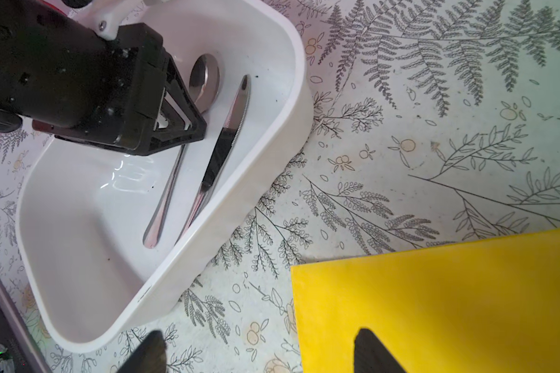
Operator: how far forward must the claw go to be level with the bright yellow square paper napkin @ column 497, row 309
Robot: Close to 5.2 cm.
Operator: teleop check: sideways distance from claw to the bright yellow square paper napkin @ column 497, row 309?
Robot: Should be 12.5 cm to the right.
